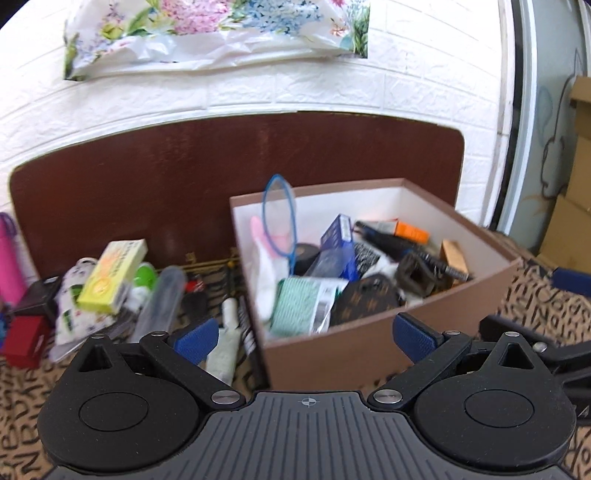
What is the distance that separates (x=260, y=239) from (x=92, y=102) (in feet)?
1.095

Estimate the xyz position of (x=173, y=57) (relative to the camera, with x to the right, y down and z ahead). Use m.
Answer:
(-0.185, -0.269, 0.277)

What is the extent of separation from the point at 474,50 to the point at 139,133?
2.308 ft

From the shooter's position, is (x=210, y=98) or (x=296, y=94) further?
(x=296, y=94)

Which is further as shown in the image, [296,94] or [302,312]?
[296,94]

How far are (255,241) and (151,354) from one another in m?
0.240

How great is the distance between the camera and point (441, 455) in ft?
0.129

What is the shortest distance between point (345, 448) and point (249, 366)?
26.8cm

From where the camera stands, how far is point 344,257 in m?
0.321

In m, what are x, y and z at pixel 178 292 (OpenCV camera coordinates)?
(-0.185, 0.059, 0.365)

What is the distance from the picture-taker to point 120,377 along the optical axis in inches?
2.33

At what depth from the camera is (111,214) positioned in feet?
1.116

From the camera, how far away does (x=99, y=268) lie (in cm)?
30.8

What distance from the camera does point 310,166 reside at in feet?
1.348

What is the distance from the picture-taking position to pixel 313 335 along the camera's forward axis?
18.5 cm

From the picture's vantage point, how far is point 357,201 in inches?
17.84

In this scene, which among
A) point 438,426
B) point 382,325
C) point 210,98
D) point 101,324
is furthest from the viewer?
point 210,98

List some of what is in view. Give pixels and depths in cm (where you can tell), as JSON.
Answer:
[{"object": "black tape roll", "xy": [307, 253], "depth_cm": 35.5}, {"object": "blue carton", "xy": [340, 236], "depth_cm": 34.2}, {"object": "red box", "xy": [24, 340]}, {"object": "brown backboard", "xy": [148, 185], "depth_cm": 34.3}, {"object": "green packet", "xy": [303, 305], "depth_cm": 24.8}, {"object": "yellow-green carton", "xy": [115, 275], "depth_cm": 30.1}]
